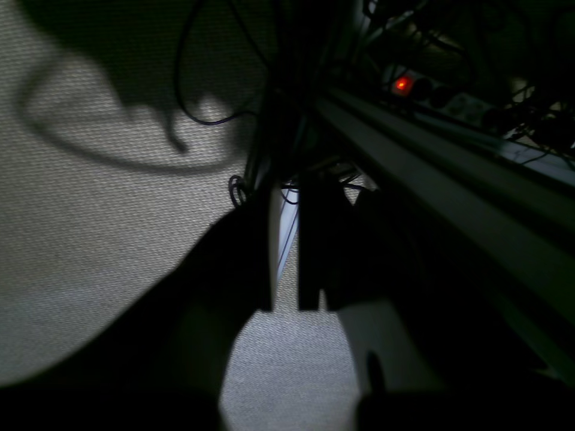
Query: In this picture, how far from the camera is the surface at column 39, row 240? Measure in centimetres.
Result: 51.3 cm.
Query: depth check: the surface at column 59, row 112 beyond the surface at column 132, row 235? Reply YES or NO.
Result: NO.
Query: How far from the camera would you say the surface at column 101, row 59 is? Measure in centimetres.
Result: 42.1 cm.
Query: depth check: the surface at column 161, row 165 vs the surface at column 211, row 17, which is farther
Result: The surface at column 161, row 165.
Query: Can you tell how far the surface at column 163, row 127 is from the camera? Measure in centimetres.
Result: 46.2 cm.
